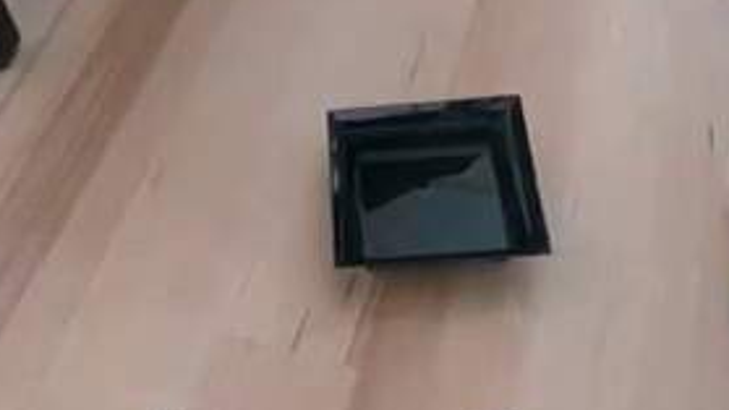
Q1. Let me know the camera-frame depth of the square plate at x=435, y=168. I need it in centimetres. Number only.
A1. 27.6

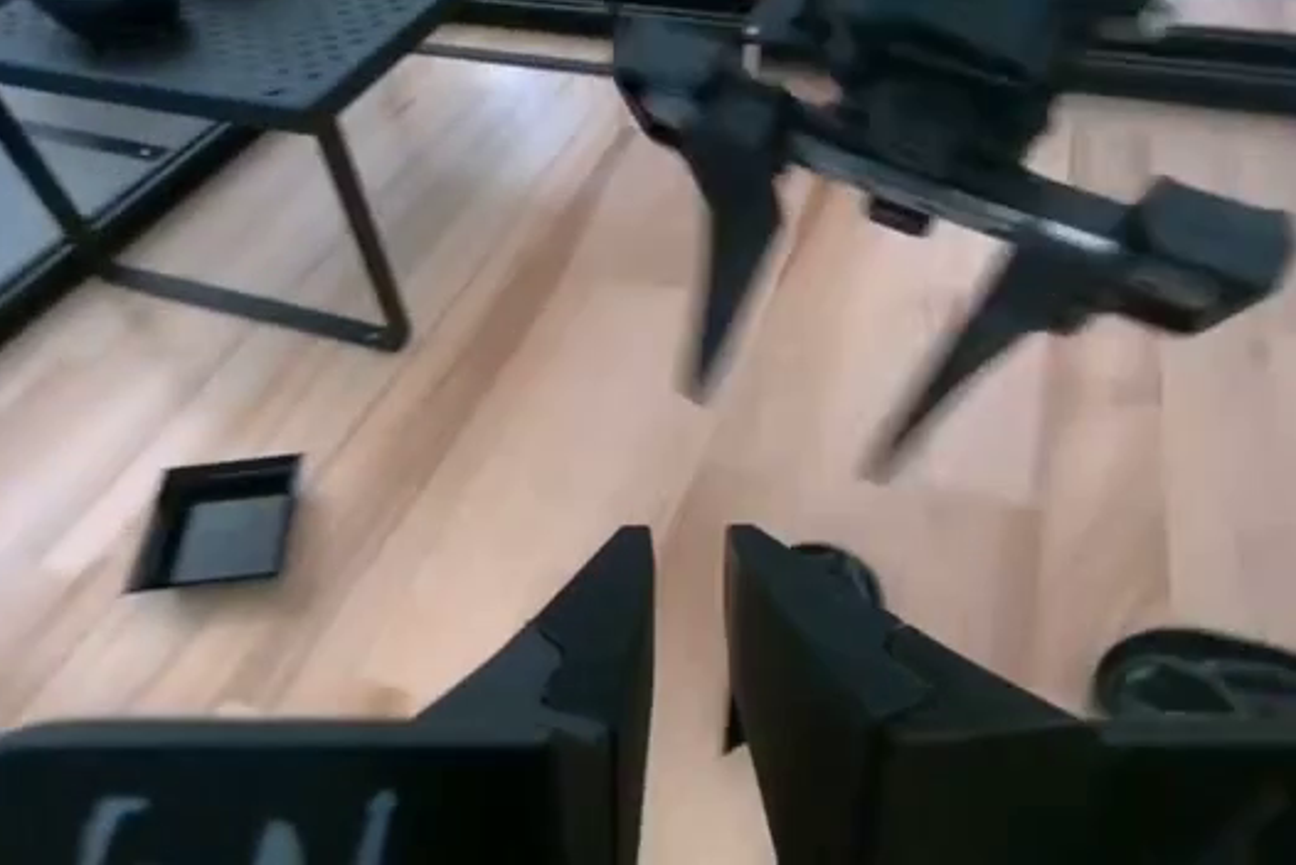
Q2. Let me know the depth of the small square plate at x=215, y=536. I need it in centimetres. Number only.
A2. 34.0

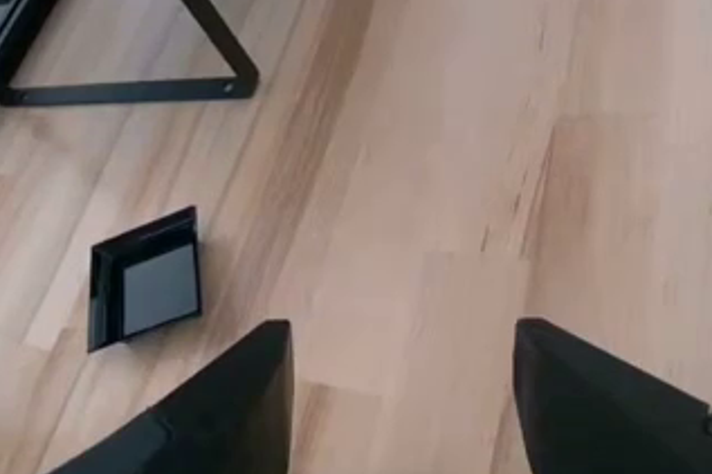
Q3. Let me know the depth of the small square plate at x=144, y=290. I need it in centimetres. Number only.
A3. 36.2

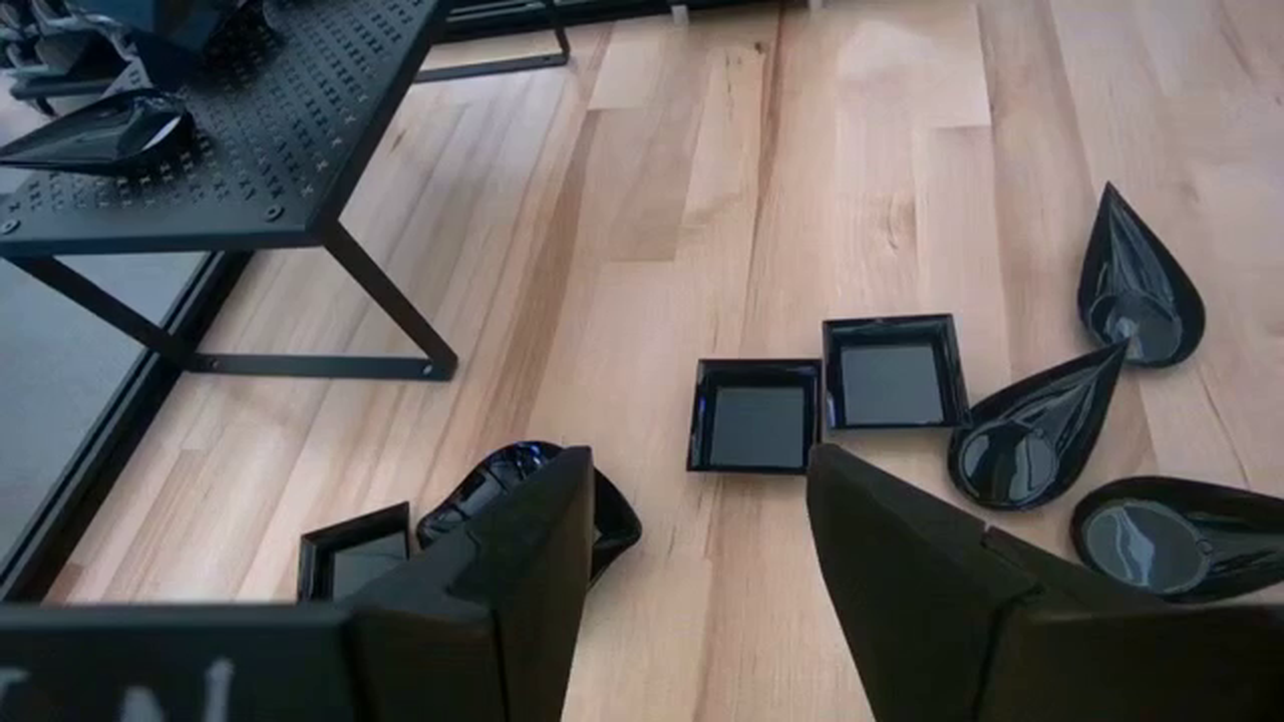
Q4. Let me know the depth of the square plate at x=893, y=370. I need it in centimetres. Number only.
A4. 31.9

